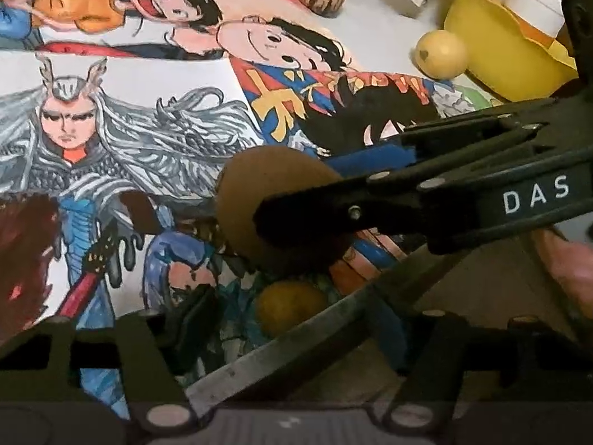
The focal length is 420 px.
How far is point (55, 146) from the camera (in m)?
0.175
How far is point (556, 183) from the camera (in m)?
0.097
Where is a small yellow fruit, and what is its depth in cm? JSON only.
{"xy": [441, 54], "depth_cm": 38.8}
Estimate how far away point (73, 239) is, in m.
0.152
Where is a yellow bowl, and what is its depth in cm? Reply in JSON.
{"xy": [509, 64], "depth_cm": 42.2}
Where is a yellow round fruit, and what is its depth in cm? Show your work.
Location: (285, 304)
Endpoints: (258, 320), (315, 286)
Size in the image = sqrt((315 - 258)^2 + (320 - 286)^2) = 66 px
True size: about 2.7 cm
Depth = focal length * true size / size in the image = 420 * 2.7 / 66 = 17.2 cm
